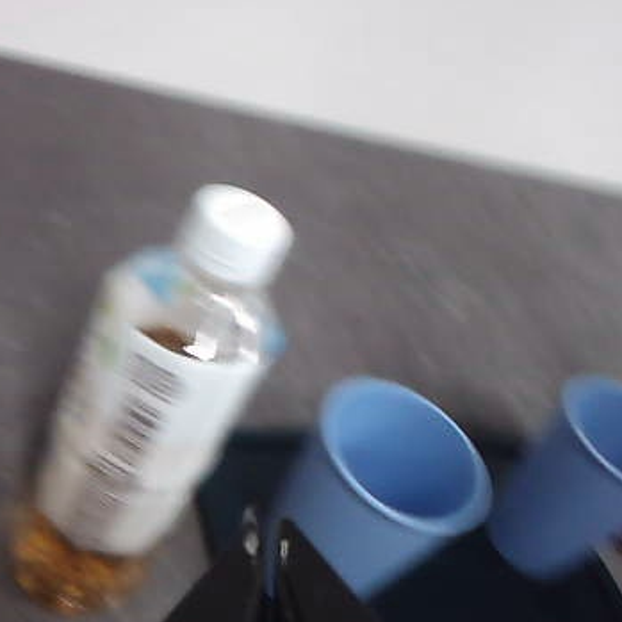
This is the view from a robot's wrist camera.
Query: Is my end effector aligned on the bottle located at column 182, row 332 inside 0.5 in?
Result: nope
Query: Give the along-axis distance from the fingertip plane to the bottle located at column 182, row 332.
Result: approximately 5.7 in
